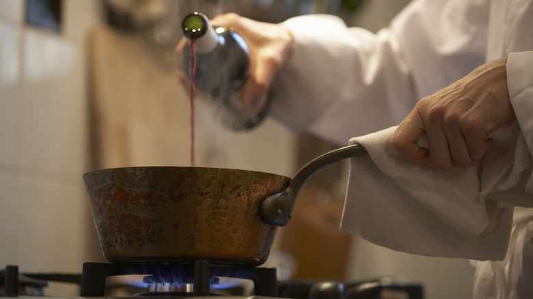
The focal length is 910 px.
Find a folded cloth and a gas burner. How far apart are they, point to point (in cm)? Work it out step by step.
Folded cloth: at (430, 202), depth ≈ 89.8 cm
Gas burner: at (176, 278), depth ≈ 89.3 cm
Gap in the image plane ≈ 26.1 cm
Depth gap = 89.8 - 89.3 = 0.5 cm
Distance = √(gap in the image plane² + depth gap²) = √(26.1² + 0.5²) = 26.1 cm
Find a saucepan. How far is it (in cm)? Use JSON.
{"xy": [194, 210], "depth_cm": 86.0}
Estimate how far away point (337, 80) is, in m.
1.32
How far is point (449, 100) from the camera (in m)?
0.86
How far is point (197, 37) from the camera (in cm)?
98.6
